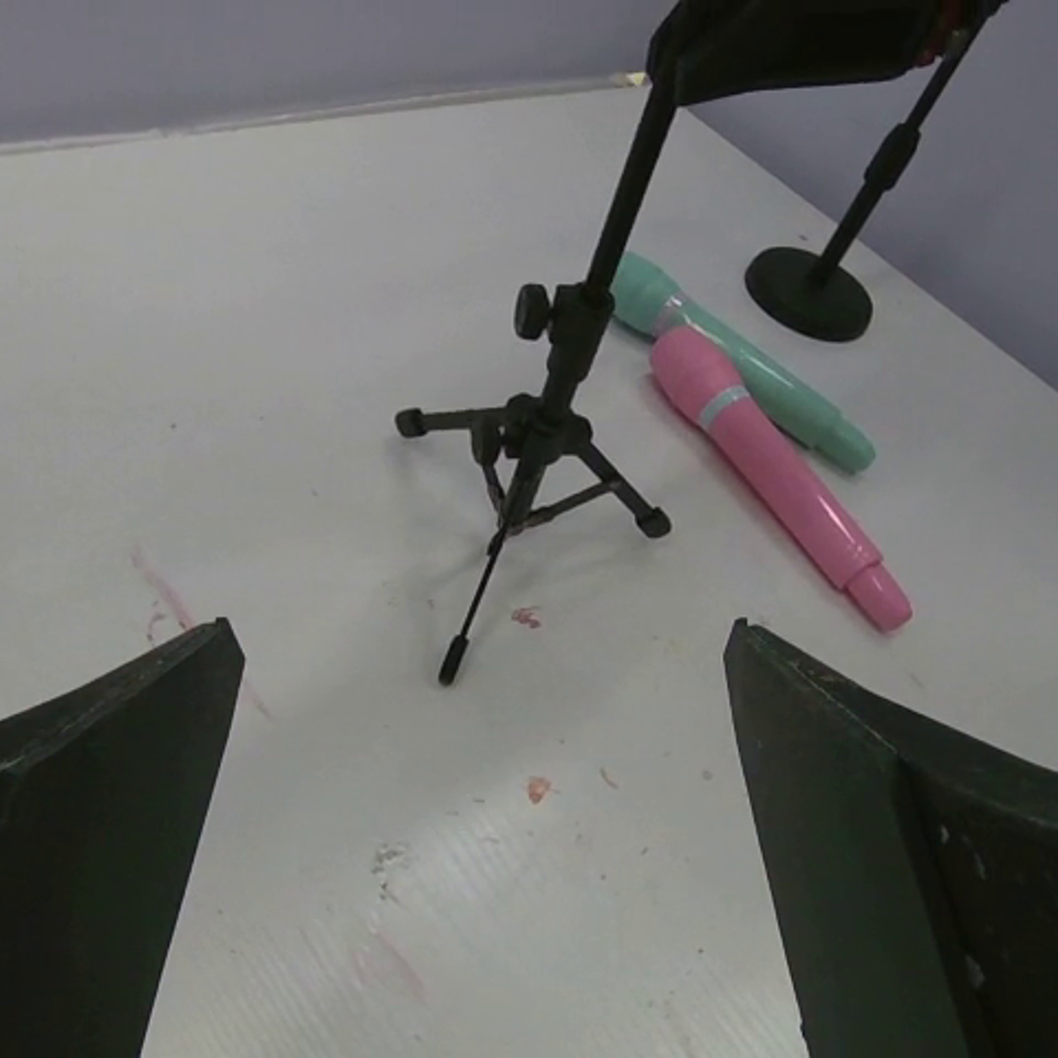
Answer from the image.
Would you say the peach plastic microphone at x=695, y=373 or the stand at x=803, y=287 is farther from the camera?
Answer: The stand.
need width of the peach plastic microphone at x=695, y=373
In centimetres, please.
Answer: 3.5cm.
Give me the longest visible dimension of the peach plastic microphone at x=695, y=373. In centimetres, please.
Answer: 23.7cm.
If I'm looking through this camera, how far away is the teal microphone at x=651, y=303? In centimetres, please.
Answer: 60.4cm.
